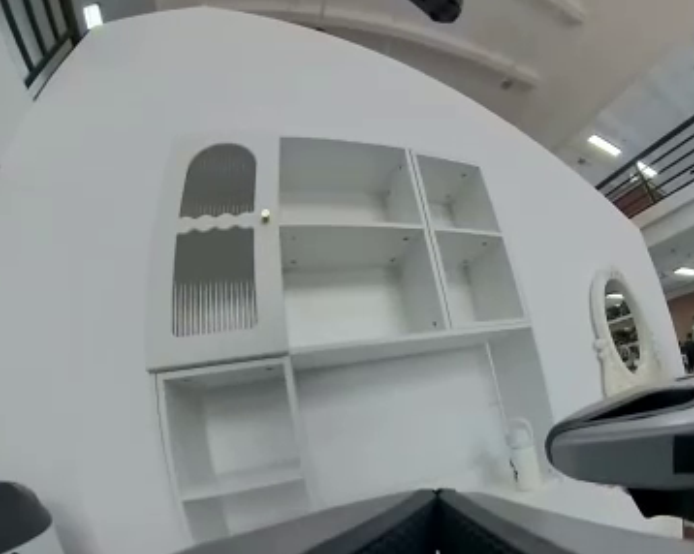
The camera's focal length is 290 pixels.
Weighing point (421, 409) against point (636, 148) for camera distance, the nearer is point (421, 409).
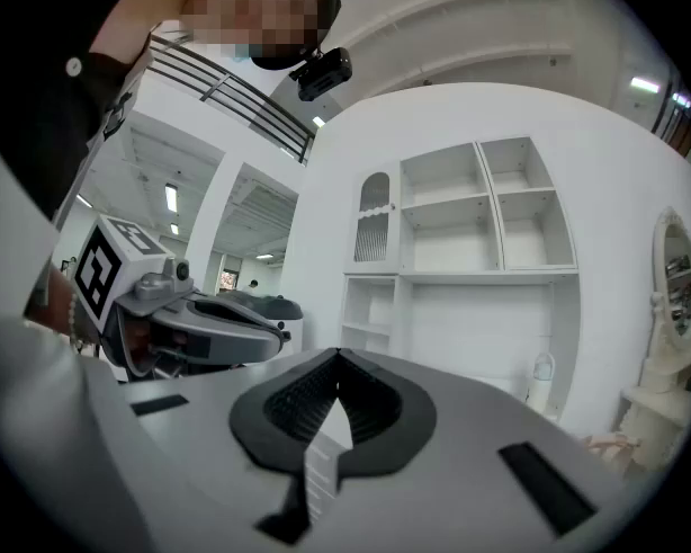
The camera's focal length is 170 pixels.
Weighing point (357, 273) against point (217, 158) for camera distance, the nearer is point (357, 273).
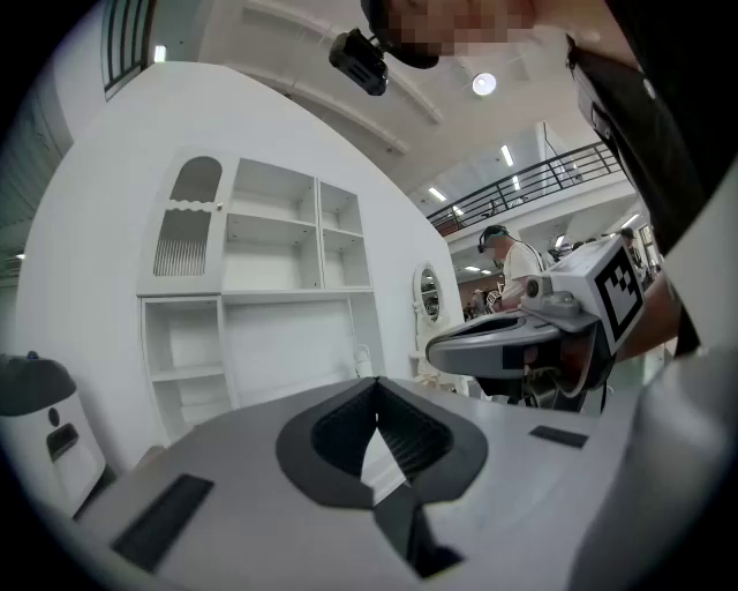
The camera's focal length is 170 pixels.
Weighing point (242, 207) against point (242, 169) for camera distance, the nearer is point (242, 169).
